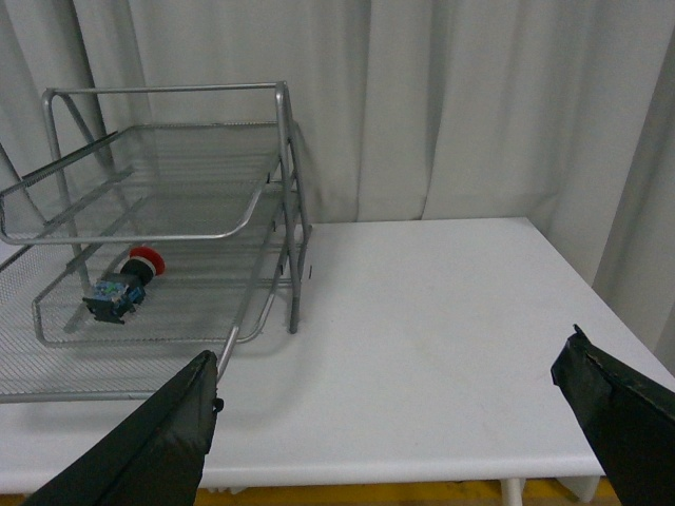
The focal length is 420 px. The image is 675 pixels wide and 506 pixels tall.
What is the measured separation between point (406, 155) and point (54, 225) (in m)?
0.492

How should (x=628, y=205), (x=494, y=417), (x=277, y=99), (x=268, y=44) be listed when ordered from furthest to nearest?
(x=628, y=205) → (x=268, y=44) → (x=277, y=99) → (x=494, y=417)

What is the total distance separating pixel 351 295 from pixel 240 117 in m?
0.318

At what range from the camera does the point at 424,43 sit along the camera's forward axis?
588 millimetres

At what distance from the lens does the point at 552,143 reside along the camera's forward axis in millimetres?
679

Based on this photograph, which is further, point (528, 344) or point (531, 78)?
point (531, 78)

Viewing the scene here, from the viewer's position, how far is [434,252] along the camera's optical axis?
25.95 inches

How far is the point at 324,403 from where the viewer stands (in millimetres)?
418

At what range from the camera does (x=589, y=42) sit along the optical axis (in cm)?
59.3

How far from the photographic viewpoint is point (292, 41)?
586 mm

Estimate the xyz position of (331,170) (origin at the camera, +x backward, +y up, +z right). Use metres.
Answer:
(-0.693, 0.145, -0.010)

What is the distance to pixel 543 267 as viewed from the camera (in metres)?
0.618

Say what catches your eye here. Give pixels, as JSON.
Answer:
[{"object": "rack", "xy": [157, 227]}]

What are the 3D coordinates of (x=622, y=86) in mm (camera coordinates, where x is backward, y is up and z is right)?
(-591, 244, 405)

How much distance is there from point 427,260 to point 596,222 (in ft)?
0.986

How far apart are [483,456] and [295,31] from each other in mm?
565

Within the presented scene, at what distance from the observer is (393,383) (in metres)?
0.439

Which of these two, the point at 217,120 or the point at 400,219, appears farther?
the point at 400,219
